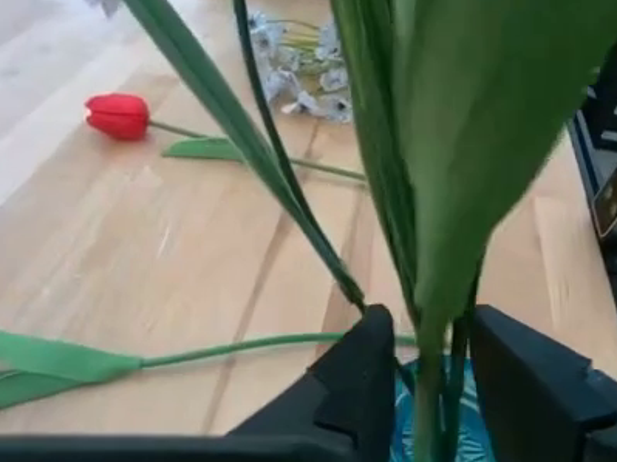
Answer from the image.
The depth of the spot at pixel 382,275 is 13.0 in.
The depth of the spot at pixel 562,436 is 2.3 in.
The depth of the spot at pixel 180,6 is 24.4 in.
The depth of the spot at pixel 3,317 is 12.2 in.
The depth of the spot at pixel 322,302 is 12.4 in.
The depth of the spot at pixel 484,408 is 3.5 in.
